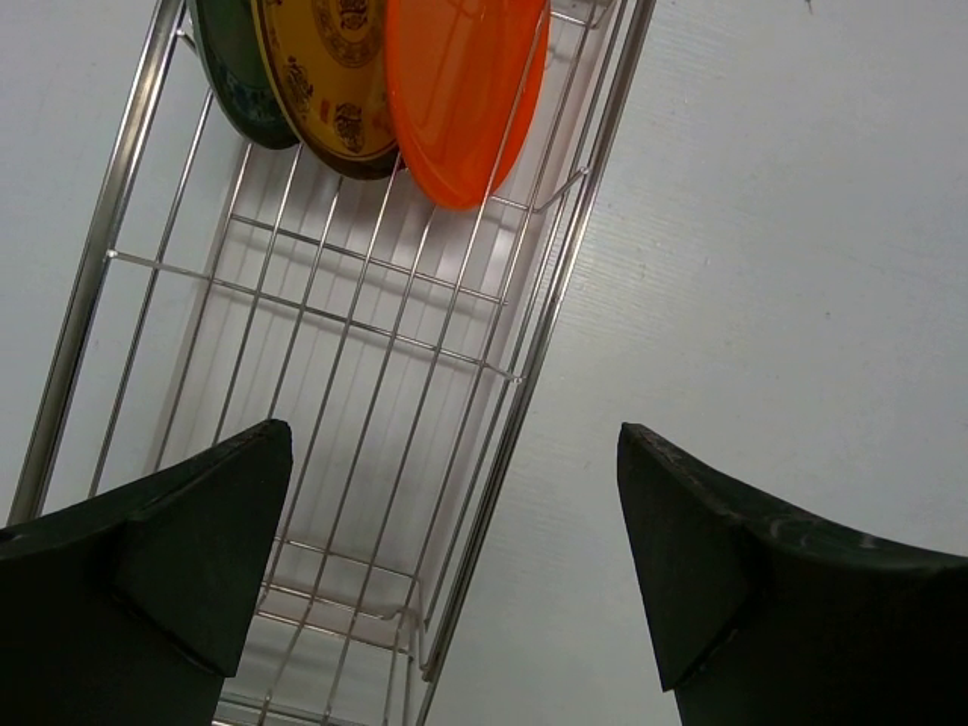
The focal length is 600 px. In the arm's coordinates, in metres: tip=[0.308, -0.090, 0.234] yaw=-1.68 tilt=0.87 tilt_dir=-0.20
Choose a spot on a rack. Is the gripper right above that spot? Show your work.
Rack: pixel (354, 310)
Spot straight below the gripper: (429, 388)
Offset right in the picture ≈ -0.044 m
Offset up in the picture ≈ 0.046 m
Picture right, in the arm's axes = (cos(yaw), sin(yaw)) = (cos(-1.68), sin(-1.68)) = (-0.109, -0.994)
Picture up, in the arm's axes = (-sin(yaw), cos(yaw)) = (0.994, -0.109)
Move = offset right × picture right + offset up × picture up = -0.044 × (-0.109, -0.994) + 0.046 × (0.994, -0.109) = (0.051, 0.039) m
Target = tip + move = (0.308, -0.090) + (0.051, 0.039) = (0.359, -0.051) m
Length of the move = √(0.051² + 0.039²) = 0.064 m
Lined up (within 0.02 m)? 0.064 ≥ 0.02, so no
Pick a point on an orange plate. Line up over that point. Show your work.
Orange plate: pixel (459, 53)
Spot straight below the gripper: (429, 388)
Offset right in the picture ≈ 0.016 m
Offset up in the picture ≈ 0.193 m
Picture right, in the arm's axes = (cos(yaw), sin(yaw)) = (cos(-1.68), sin(-1.68)) = (-0.109, -0.994)
Picture up, in the arm's axes = (-sin(yaw), cos(yaw)) = (0.994, -0.109)
Move = offset right × picture right + offset up × picture up = 0.016 × (-0.109, -0.994) + 0.193 × (0.994, -0.109) = (0.190, -0.037) m
Target = tip + move = (0.308, -0.090) + (0.190, -0.037) = (0.498, -0.127) m
Length of the move = √(0.190² + (-0.037)²) = 0.194 m
Lined up before the move (within 0.02 m)? 0.194 ≥ 0.02, so no
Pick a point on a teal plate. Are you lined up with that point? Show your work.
Teal plate: pixel (227, 44)
Spot straight below the gripper: (429, 388)
Offset right in the picture ≈ -0.082 m
Offset up in the picture ≈ 0.142 m
Picture right, in the arm's axes = (cos(yaw), sin(yaw)) = (cos(-1.68), sin(-1.68)) = (-0.109, -0.994)
Picture up, in the arm's axes = (-sin(yaw), cos(yaw)) = (0.994, -0.109)
Move = offset right × picture right + offset up × picture up = -0.082 × (-0.109, -0.994) + 0.142 × (0.994, -0.109) = (0.150, 0.066) m
Target = tip + move = (0.308, -0.090) + (0.150, 0.066) = (0.458, -0.024) m
Length of the move = √(0.150² + 0.066²) = 0.164 m
Lined up (within 0.02 m)? 0.164 ≥ 0.02, so no
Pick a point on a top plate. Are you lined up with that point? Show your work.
Top plate: pixel (321, 46)
Spot straight below the gripper: (429, 388)
Offset right in the picture ≈ -0.049 m
Offset up in the picture ≈ 0.156 m
Picture right, in the arm's axes = (cos(yaw), sin(yaw)) = (cos(-1.68), sin(-1.68)) = (-0.109, -0.994)
Picture up, in the arm's axes = (-sin(yaw), cos(yaw)) = (0.994, -0.109)
Move = offset right × picture right + offset up × picture up = -0.049 × (-0.109, -0.994) + 0.156 × (0.994, -0.109) = (0.160, 0.032) m
Target = tip + move = (0.308, -0.090) + (0.160, 0.032) = (0.468, -0.058) m
Length of the move = √(0.160² + 0.032²) = 0.163 m
Lined up (within 0.02 m)? 0.163 ≥ 0.02, so no
